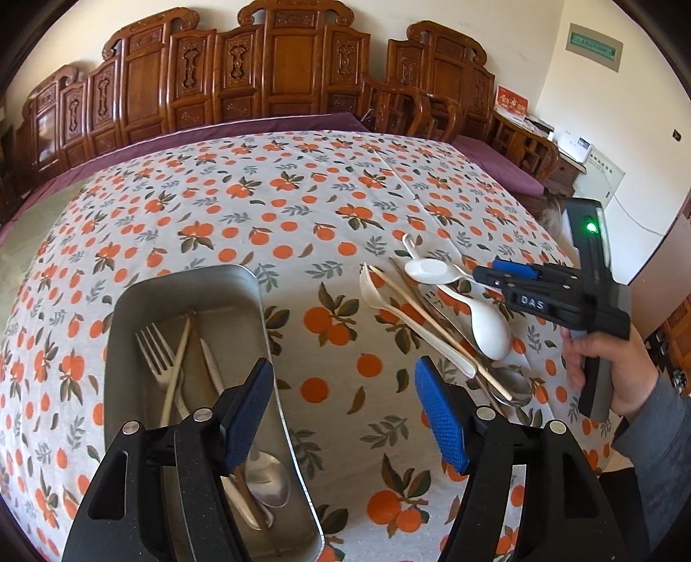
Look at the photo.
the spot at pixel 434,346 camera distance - 224 millimetres
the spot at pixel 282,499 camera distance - 122 millimetres
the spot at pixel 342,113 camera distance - 1020 millimetres
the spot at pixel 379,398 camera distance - 195 millimetres
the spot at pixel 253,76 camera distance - 816 millimetres
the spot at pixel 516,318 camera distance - 265 millimetres
